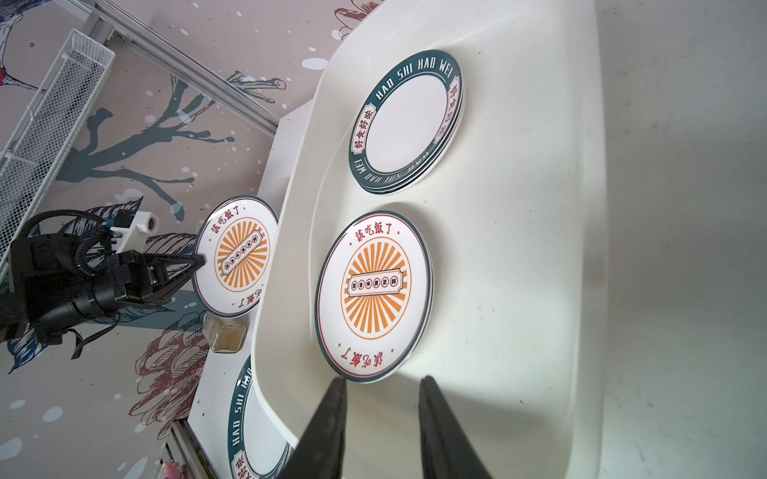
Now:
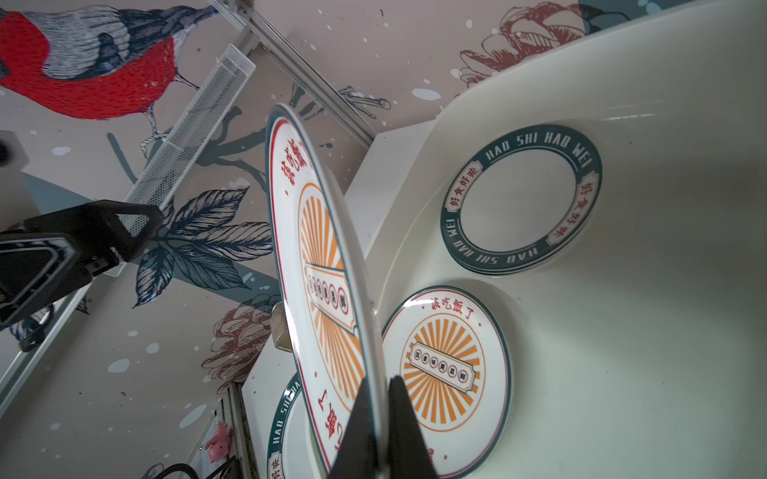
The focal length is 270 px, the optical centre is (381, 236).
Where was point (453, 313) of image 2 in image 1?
[376, 236]
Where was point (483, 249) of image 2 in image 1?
[389, 172]
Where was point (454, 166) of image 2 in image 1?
[352, 116]
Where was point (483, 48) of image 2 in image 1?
[353, 4]
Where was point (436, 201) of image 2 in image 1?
[343, 150]
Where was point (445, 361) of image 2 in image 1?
[378, 277]
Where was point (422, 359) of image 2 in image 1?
[359, 287]
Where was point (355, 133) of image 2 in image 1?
[257, 123]
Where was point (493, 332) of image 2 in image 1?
[409, 232]
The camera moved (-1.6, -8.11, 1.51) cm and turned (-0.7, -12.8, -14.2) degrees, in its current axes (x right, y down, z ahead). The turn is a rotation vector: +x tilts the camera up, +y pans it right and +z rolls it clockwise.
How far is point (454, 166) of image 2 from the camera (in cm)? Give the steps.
Same point in image 1: (352, 116)
Lens distortion: small, but non-square pixels can throw off triangulation
Estimated depth ≈ 40.8 cm
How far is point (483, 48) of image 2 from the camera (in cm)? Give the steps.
Same point in image 1: (353, 4)
Lens distortion: small, but non-square pixels can throw off triangulation
Estimated depth ≈ 40.6 cm
